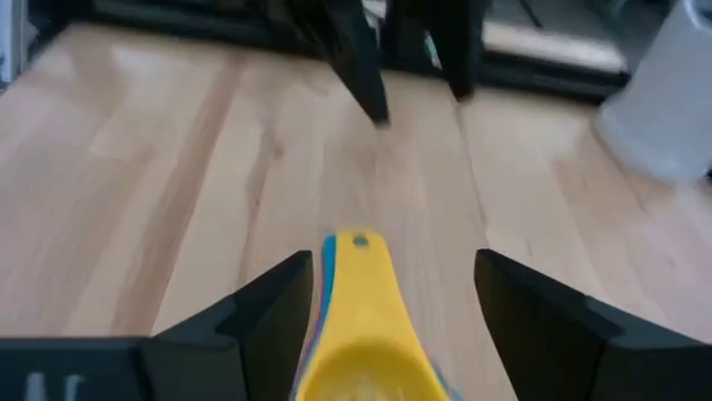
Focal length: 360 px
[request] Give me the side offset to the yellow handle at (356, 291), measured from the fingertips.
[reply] left: 0.011 metres
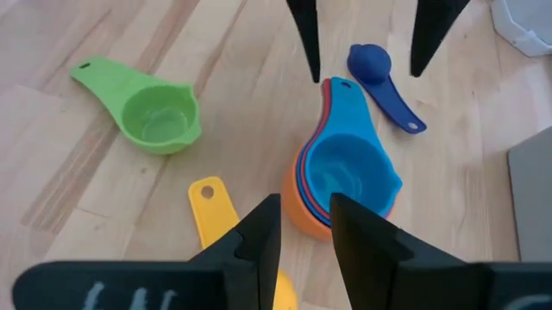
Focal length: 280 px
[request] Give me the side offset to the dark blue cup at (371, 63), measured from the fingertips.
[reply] right: 0.095 metres
